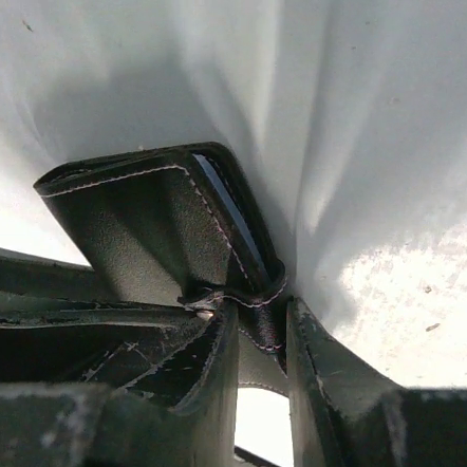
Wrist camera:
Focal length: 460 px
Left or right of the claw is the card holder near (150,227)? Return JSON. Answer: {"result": "left"}
